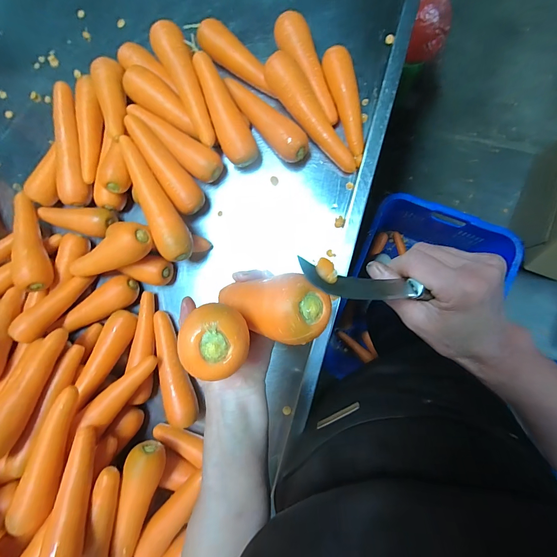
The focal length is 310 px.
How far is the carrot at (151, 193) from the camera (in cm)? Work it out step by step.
Opposite edges: (120, 136), (183, 260)
True span ≈ 22.0 cm
Apparent span = √((183 - 120)² + (260 - 136)²) = 139 px
Distance = focal length · true span / apparent span = 310 · 22.0 / 139 = 49.1 cm
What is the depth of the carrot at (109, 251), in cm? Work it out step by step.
Opposite edges: (69, 268), (149, 232)
True span ≈ 13.8 cm
Apparent span = √((149 - 69)² + (268 - 232)²) = 88 px
Distance = focal length · true span / apparent span = 310 · 13.8 / 88 = 48.6 cm
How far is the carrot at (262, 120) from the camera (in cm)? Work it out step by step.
Opposite edges: (229, 77), (304, 160)
True span ≈ 18.4 cm
Apparent span = √((304 - 229)² + (160 - 77)²) = 112 px
Distance = focal length · true span / apparent span = 310 · 18.4 / 112 = 50.9 cm
